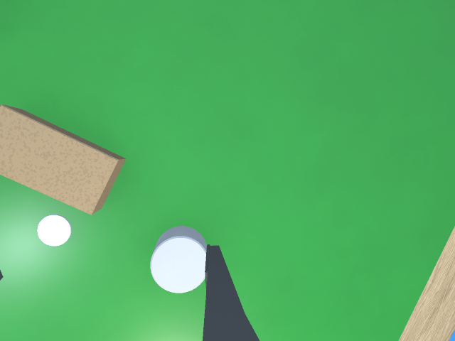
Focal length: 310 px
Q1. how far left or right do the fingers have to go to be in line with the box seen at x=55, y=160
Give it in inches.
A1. left: 2 in

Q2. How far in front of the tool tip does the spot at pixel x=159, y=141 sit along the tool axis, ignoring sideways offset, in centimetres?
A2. 11 cm

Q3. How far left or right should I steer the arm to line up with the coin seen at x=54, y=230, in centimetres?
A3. left: 7 cm

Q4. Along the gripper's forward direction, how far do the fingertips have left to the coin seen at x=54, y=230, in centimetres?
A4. 8 cm

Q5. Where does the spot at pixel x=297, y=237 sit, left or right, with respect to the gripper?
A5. right

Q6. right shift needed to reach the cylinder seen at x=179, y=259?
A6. yes

